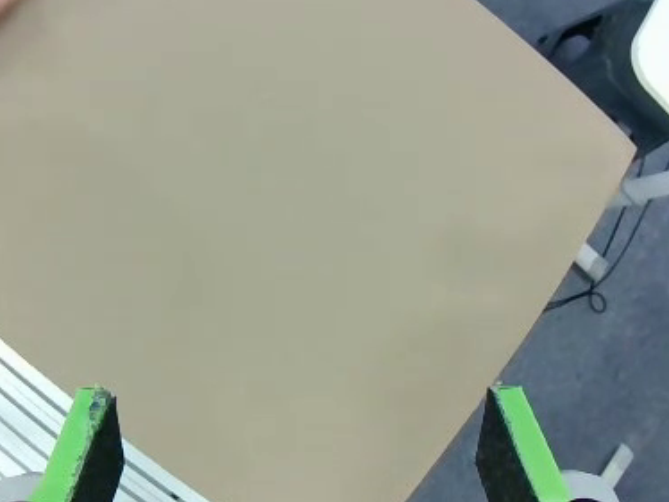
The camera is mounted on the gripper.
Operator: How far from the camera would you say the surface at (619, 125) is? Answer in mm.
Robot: About 1384 mm.
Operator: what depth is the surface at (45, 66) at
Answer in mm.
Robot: About 597 mm.
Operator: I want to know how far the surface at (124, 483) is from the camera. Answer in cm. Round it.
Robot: About 73 cm.
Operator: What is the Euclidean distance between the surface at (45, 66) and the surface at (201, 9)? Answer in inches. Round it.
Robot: About 7 in.
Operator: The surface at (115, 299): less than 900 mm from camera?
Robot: Yes.
